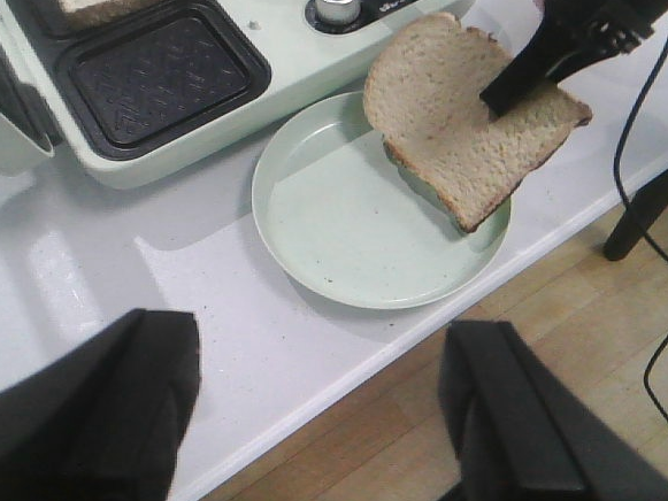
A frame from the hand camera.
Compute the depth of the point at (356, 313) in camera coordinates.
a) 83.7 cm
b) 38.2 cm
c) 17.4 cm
b)
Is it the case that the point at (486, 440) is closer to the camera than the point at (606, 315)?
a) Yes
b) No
a)
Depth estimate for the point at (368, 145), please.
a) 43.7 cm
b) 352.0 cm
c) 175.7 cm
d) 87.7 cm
a)
